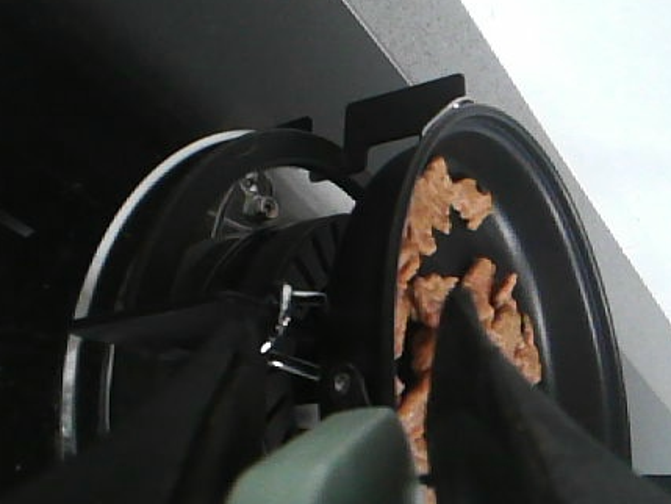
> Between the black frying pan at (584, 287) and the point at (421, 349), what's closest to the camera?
point at (421, 349)
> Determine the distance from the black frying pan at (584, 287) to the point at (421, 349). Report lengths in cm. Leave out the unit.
10.5
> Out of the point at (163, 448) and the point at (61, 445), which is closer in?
point at (163, 448)
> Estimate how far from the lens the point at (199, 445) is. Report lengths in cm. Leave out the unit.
8.6
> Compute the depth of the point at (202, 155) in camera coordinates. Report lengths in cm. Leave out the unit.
23.6
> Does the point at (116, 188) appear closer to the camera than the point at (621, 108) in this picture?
yes
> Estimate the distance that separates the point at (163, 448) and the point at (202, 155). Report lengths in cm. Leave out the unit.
16.4
